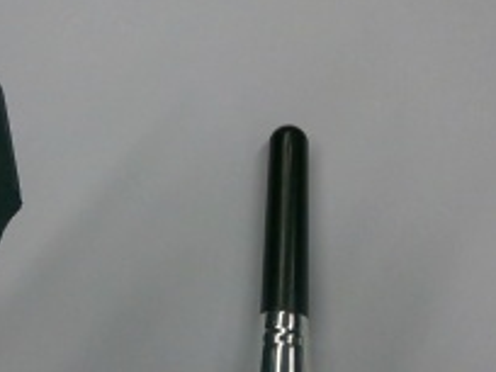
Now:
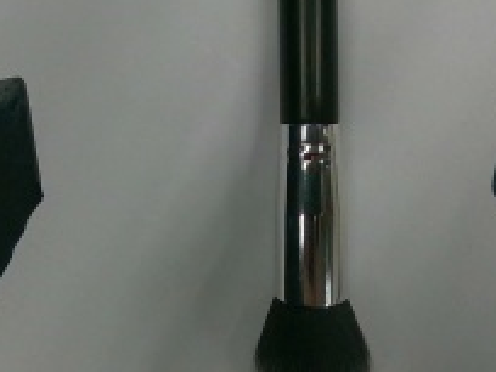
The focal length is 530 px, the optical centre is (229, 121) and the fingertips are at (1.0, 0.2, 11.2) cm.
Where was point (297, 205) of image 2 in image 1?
out of view
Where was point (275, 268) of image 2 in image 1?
out of view
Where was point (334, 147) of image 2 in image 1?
[305, 336]
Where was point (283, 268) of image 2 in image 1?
out of view
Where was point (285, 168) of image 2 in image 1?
[261, 351]
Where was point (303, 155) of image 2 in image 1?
[277, 338]
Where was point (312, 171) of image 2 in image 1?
[285, 350]
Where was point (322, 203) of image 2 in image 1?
out of view
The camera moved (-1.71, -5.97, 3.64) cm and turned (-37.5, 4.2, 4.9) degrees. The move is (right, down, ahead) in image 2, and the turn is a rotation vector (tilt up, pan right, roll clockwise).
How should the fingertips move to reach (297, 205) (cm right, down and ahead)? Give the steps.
In image 1: out of view, so can't triangulate
Depth ~ 14.6 cm
Right of the camera = (x - centre x) * depth / focal length = (297 - 229) * 14.6 / 530 = 1.9 cm
Down from the camera = (y - centre y) * depth / focal length = (205 - 121) * 14.6 / 530 = 2.3 cm
From the fingertips = (right, down, depth) - fingertips = (1.9, 2.3, 14.6) - (1.0, 0.2, 11.2) = (0.9, 2.1, 3.4) cm
Between the fingers? no
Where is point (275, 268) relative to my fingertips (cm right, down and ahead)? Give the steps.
In image 1: out of view, so can't triangulate
Depth ~ 15.1 cm
Right of the camera = (x - centre x) * depth / focal length = (275 - 229) * 15.1 / 530 = 1.3 cm
Down from the camera = (y - centre y) * depth / focal length = (268 - 121) * 15.1 / 530 = 4.2 cm
From the fingertips = (right, down, depth) - fingertips = (1.3, 4.2, 15.1) - (1.0, 0.2, 11.2) = (0.3, 4.0, 3.9) cm
Between the fingers? no
